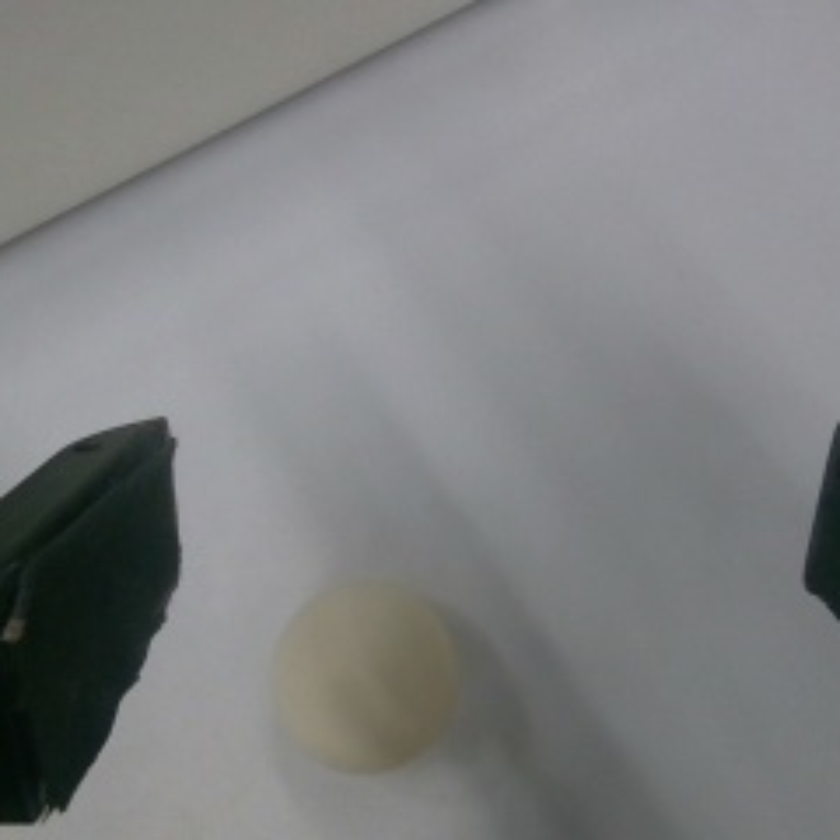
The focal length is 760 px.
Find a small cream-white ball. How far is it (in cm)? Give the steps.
Pixel: (365, 673)
Endpoints: (367, 582), (367, 771)
Size in the image = 771 - 582 = 189 px
Actual size ≈ 3.8 cm
Distance from the camera = focal length × actual size / size in the image = 760 × 3.8 / 189 = 15.3 cm
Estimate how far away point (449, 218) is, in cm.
23.3
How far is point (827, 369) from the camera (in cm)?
21.2
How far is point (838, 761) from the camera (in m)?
0.176
